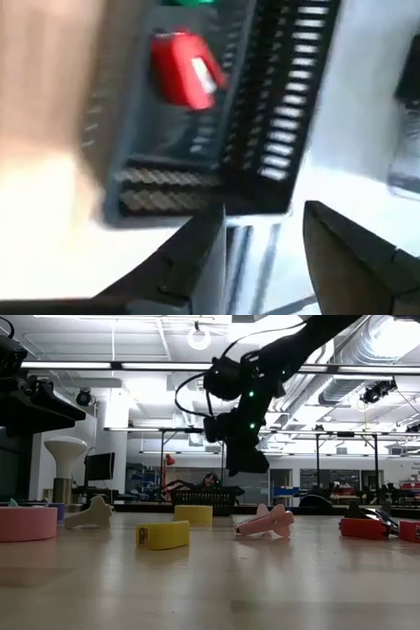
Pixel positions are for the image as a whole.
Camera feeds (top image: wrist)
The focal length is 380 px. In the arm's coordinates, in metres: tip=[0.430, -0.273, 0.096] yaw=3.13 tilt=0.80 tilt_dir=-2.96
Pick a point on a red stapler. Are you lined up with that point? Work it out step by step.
Red stapler: pixel (186, 67)
Where the gripper would land if lowered vertically: (107, 159)
Error right in the image ≈ 0.031 m
Error up in the image ≈ 0.042 m
Image right, in the arm's axes = (cos(yaw), sin(yaw)) = (cos(3.13), sin(3.13)) = (-1.000, 0.012)
Image up, in the arm's axes = (-sin(yaw), cos(yaw)) = (-0.012, -1.000)
Move = error right × image right + error up × image up = 0.031 × (-1.000, 0.012) + 0.042 × (-0.012, -1.000) = (-0.032, -0.042) m
Target = tip + move = (0.430, -0.273) + (-0.032, -0.042) = (0.398, -0.315) m
Length of the move = √((-0.032)² + (-0.042)²) = 0.053 m
Lined up (within 0.02 m)? 0.053 ≥ 0.02, so no
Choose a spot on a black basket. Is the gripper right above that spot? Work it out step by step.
Black basket: pixel (192, 140)
Where the gripper would land if lowered vertically: (107, 159)
Error right in the image ≈ 0.049 m
Error up in the image ≈ 0.004 m
Image right, in the arm's axes = (cos(yaw), sin(yaw)) = (cos(3.13), sin(3.13)) = (-1.000, 0.012)
Image up, in the arm's axes = (-sin(yaw), cos(yaw)) = (-0.012, -1.000)
Move = error right × image right + error up × image up = 0.049 × (-1.000, 0.012) + 0.004 × (-0.012, -1.000) = (-0.049, -0.003) m
Target = tip + move = (0.430, -0.273) + (-0.049, -0.003) = (0.381, -0.276) m
Length of the move = √((-0.049)² + (-0.003)²) = 0.049 m
Lined up (within 0.02 m)? 0.049 ≥ 0.02, so no
